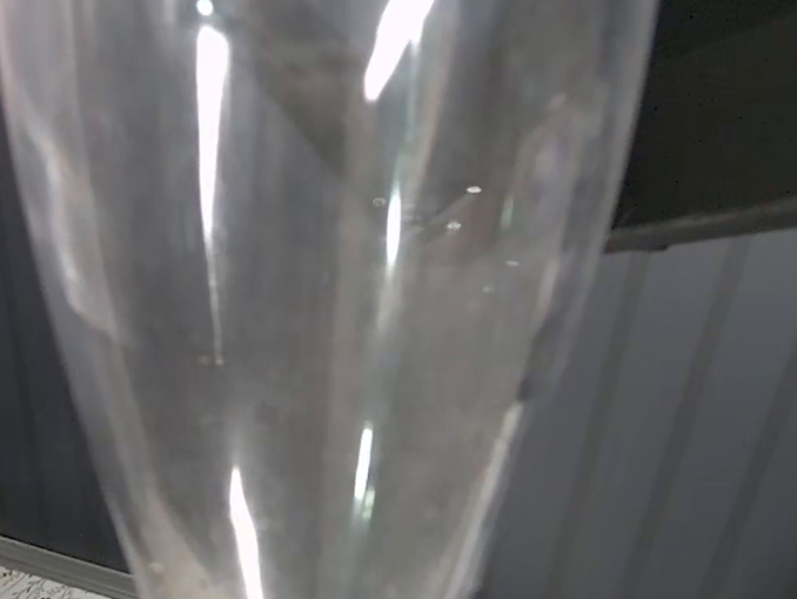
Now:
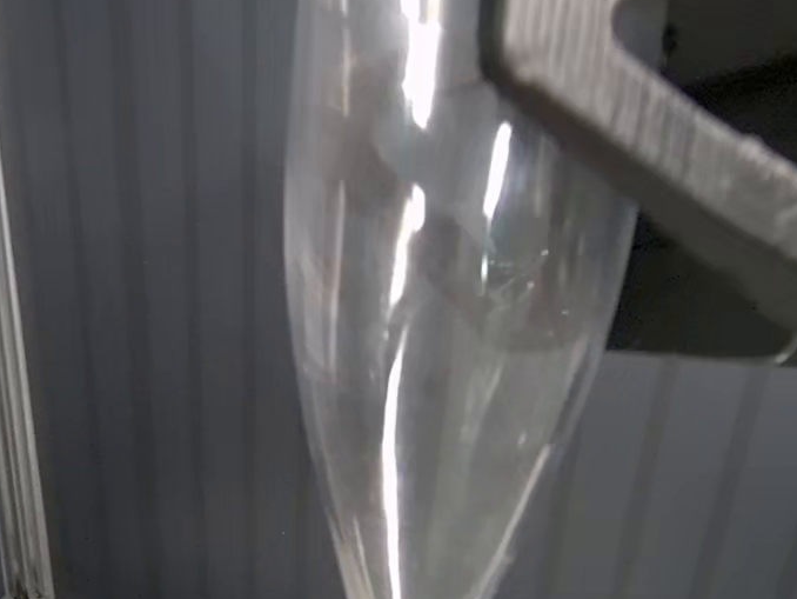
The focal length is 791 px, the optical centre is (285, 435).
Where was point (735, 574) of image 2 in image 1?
[696, 481]
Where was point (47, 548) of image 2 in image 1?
out of view
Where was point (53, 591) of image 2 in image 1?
out of view
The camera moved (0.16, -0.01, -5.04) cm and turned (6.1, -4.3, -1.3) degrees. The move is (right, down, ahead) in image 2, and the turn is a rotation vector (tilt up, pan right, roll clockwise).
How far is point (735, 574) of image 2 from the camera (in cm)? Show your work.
Match in image 1: (696, 481)
Lens distortion: small, but non-square pixels can throw off triangulation
Depth ≈ 61.2 cm
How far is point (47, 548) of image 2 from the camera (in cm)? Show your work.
Match in image 1: out of view, so can't triangulate
Depth ≈ 92.5 cm
